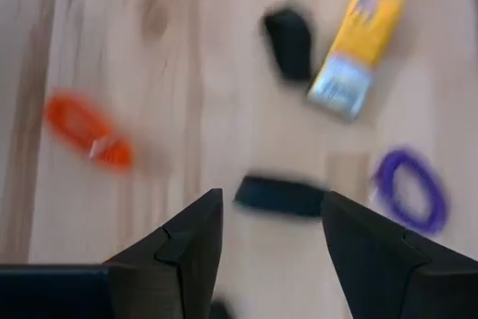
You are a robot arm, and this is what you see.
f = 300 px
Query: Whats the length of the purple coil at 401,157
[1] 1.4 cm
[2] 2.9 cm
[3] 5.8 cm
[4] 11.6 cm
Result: 3
